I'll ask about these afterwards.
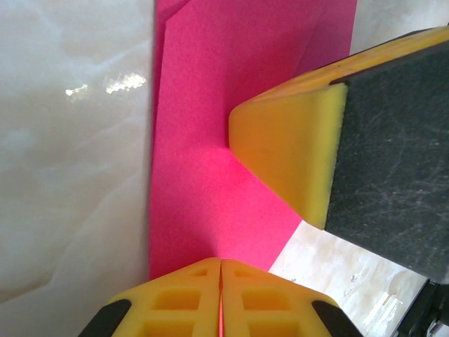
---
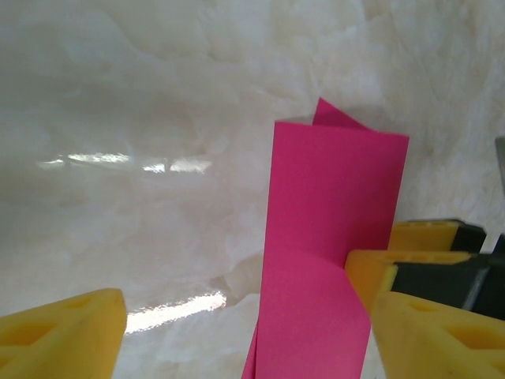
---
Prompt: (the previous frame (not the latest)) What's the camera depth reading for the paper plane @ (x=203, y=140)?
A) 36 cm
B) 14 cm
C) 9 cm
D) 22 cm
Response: C

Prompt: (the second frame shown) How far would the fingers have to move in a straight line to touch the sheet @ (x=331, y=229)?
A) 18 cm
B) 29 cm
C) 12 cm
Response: C

